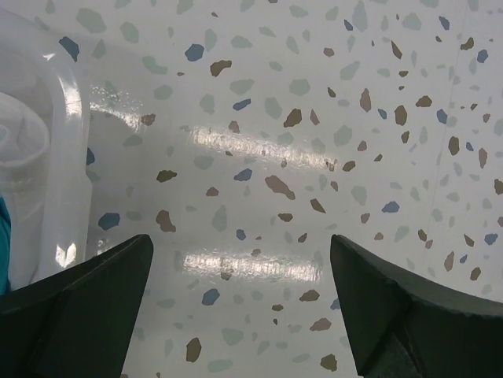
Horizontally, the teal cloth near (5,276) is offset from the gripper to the left.
